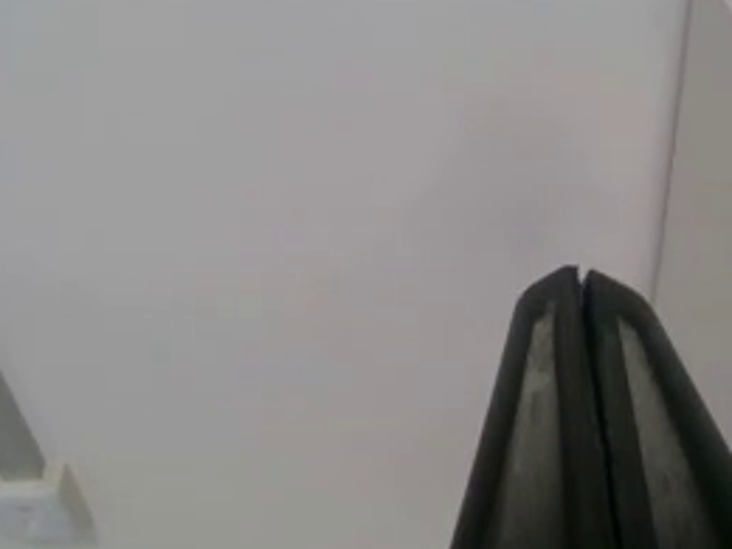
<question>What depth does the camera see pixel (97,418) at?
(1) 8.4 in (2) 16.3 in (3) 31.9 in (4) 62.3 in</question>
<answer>3</answer>
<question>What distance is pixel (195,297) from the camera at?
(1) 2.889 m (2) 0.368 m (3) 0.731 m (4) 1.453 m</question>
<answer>3</answer>
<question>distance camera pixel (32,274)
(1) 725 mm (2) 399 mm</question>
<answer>1</answer>
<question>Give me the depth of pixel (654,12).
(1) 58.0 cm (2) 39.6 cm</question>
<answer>1</answer>
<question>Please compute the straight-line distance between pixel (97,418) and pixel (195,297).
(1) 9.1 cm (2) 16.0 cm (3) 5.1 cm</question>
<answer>2</answer>
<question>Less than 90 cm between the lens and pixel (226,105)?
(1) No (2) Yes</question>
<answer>2</answer>
